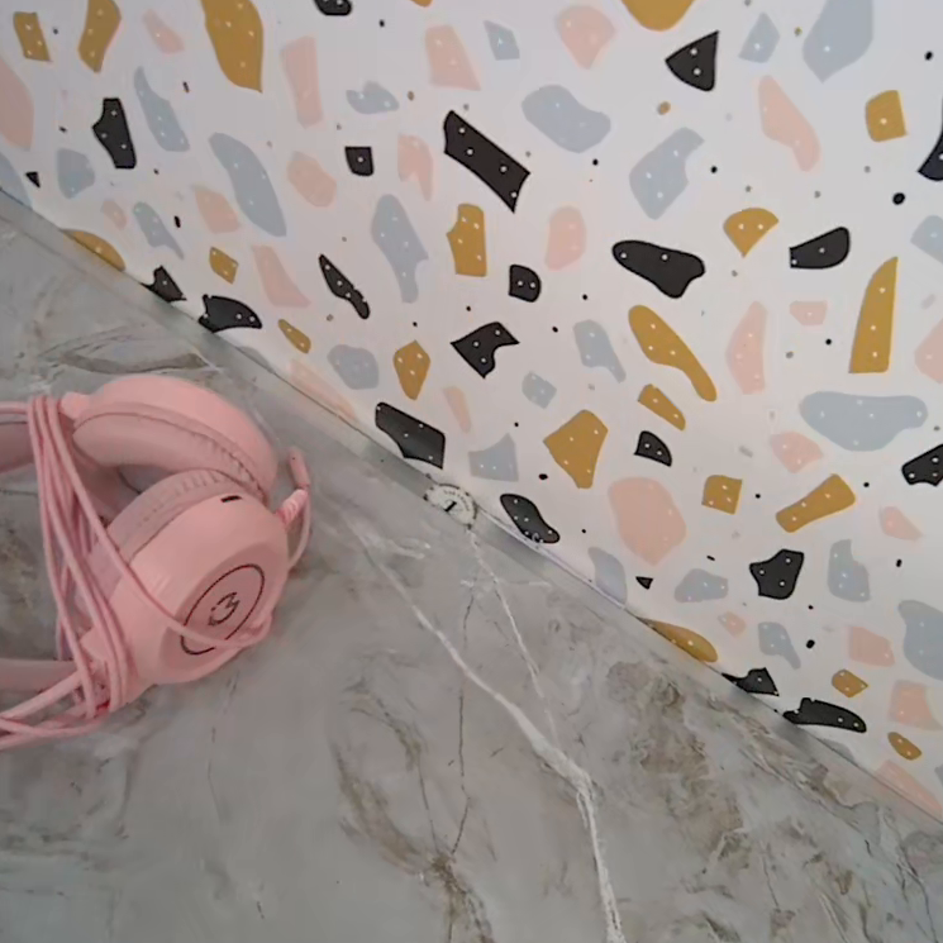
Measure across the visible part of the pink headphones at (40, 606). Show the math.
Real size ≈ 17.2 cm
Edge pixels: (0, 403), (67, 736)
Size in pixels = √((67 − 0)² + (736 − 403)²) = 340 px
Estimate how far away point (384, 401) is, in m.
0.598
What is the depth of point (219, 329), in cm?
61.4
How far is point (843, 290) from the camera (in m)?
0.430
